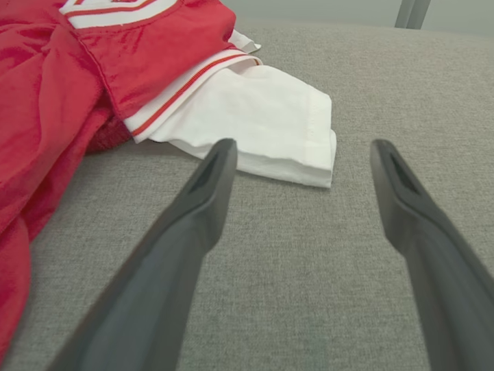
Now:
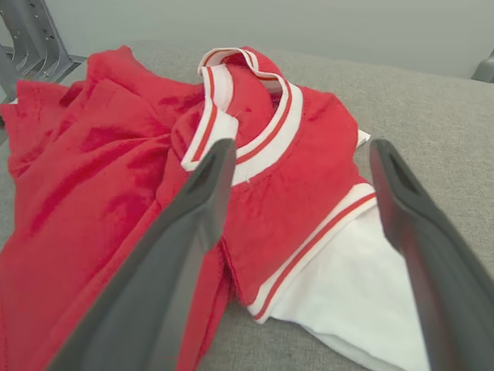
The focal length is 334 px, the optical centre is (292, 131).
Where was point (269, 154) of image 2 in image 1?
[143, 13]
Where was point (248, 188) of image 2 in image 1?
[121, 30]
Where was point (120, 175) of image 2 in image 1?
[9, 37]
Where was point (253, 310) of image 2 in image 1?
[131, 125]
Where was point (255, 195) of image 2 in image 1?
[129, 37]
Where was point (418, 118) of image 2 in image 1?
[305, 36]
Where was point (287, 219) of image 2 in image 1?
[161, 57]
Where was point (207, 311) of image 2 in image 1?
[83, 115]
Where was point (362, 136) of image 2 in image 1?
[252, 45]
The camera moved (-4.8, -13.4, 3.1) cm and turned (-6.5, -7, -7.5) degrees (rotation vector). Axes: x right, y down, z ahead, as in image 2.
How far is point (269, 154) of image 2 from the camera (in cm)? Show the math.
In image 1: (143, 13)
Lens distortion: small
With the camera's turn undone = (143, 13) rotated by (6.5, 7, 7.5) degrees = (202, -42)
Disparity in y = -42 - 154 = -196 px
Pixels from centre = -42 - 131 = -173 px
Depth = (focal length * move down - pixels from centre * move ahead) / disparity = (334 * (-13.4) - (-173) * 3.1) / (-196) = (-4475.6 - (-536.3)) / (-196) = -3939.3 / (-196) = 20.1 cm
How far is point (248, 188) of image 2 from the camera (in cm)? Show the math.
In image 1: (121, 30)
Lens distortion: small
With the camera's turn undone = (121, 30) rotated by (6.5, 7, 7.5) degrees = (180, -26)
Disparity in y = -26 - 188 = -214 px
Pixels from centre = -26 - 131 = -157 px
Depth = (focal length * move down - pixels from centre * move ahead) / disparity = (334 * (-13.4) - (-157) * 3.1) / (-214) = (-4475.6 - (-486.7)) / (-214) = -3988.9 / (-214) = 18.6 cm
